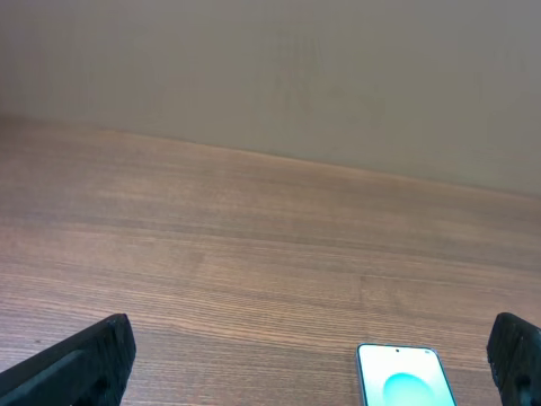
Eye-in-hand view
Straight-line range from the fingertips to the phone: 22 centimetres.
